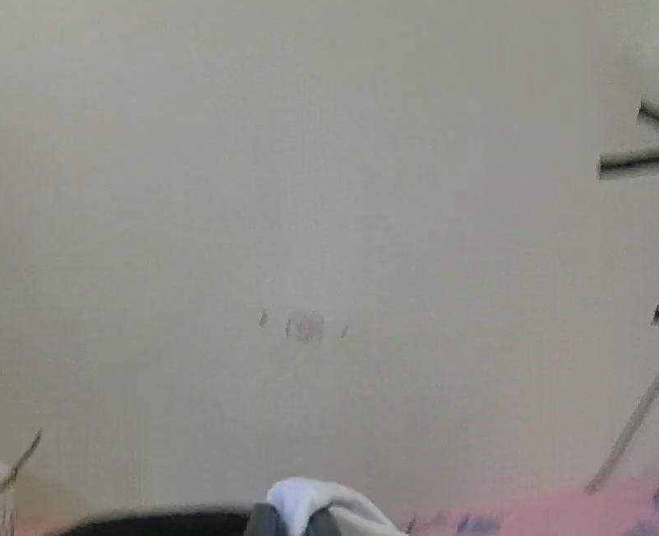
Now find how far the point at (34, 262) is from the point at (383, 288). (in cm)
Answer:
~33.9 cm
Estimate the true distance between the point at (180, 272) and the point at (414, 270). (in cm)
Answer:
Estimated: 23.1 cm.
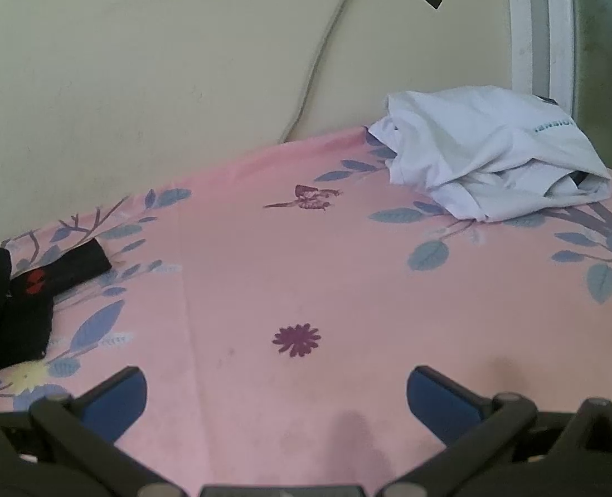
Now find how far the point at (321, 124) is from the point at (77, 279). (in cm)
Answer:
~35.5 cm
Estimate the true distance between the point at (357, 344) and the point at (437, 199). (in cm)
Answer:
Estimated: 17.9 cm.
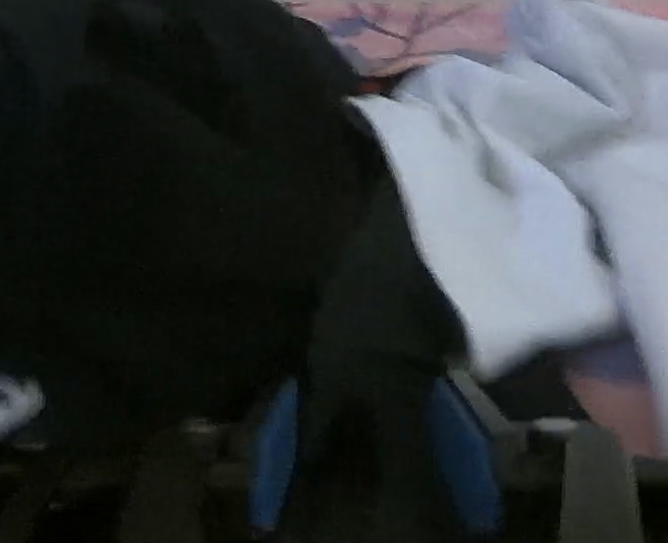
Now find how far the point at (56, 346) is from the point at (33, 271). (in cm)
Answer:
~1.8 cm
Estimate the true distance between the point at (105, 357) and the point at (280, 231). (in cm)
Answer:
Estimated: 5.6 cm.
